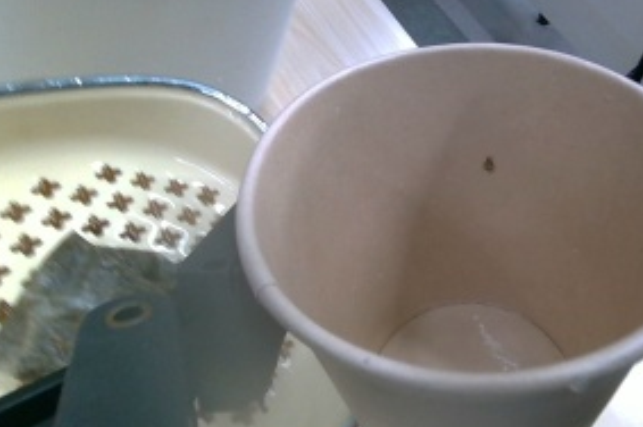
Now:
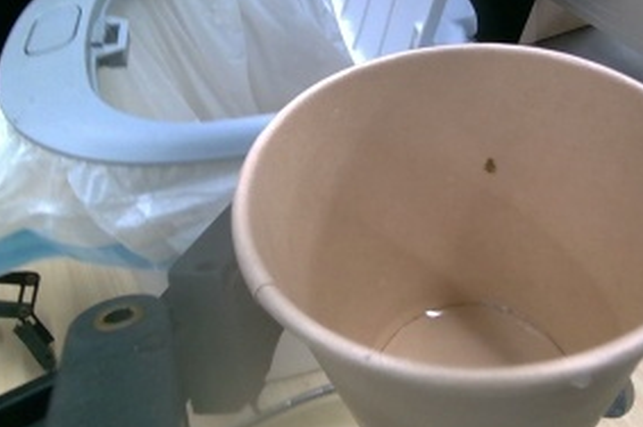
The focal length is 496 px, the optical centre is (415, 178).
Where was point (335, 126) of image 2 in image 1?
moved
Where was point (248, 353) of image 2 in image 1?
on the gripper
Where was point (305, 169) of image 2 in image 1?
moved
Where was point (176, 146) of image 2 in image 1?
out of view
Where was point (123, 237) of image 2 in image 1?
out of view
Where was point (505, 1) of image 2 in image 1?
out of view
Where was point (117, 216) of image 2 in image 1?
out of view
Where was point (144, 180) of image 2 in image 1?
out of view
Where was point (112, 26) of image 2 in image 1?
out of view
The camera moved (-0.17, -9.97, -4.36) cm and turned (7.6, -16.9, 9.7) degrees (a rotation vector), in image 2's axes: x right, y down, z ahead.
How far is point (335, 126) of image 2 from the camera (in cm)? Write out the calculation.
In image 1: it moved, so can't triangulate
Depth ≈ 9.2 cm
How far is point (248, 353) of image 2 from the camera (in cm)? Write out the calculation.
In image 1: it moves with the camera, so can't triangulate
Depth ≈ 7.4 cm
